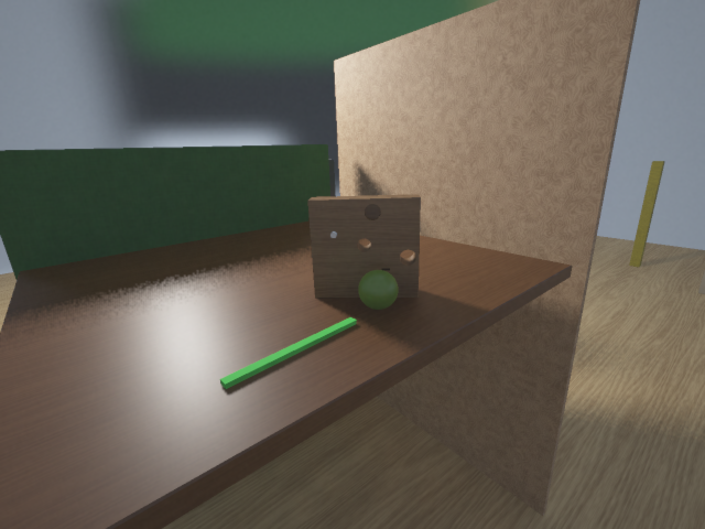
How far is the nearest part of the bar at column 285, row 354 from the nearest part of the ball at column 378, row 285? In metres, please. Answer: 0.038
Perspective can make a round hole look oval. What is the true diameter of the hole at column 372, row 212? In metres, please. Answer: 0.028
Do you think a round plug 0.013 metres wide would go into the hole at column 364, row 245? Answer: yes
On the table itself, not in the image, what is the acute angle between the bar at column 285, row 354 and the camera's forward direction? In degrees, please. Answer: 46
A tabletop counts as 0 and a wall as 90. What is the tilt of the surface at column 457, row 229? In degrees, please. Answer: 90
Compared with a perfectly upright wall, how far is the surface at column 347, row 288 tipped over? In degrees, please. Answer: 0
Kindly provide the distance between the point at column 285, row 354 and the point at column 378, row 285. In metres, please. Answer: 0.182
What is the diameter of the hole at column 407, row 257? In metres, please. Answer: 0.029
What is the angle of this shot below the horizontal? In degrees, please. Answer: 18
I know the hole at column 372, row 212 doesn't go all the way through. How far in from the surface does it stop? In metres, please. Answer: 0.012
